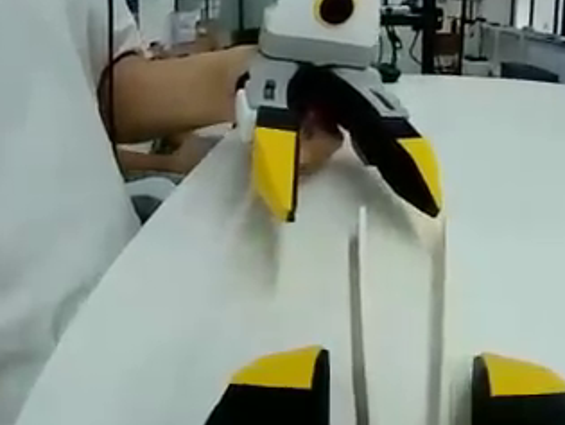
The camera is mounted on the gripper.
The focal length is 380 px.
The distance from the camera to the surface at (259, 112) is 8 inches.
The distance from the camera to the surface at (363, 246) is 8 inches.
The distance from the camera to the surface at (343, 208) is 9 inches.
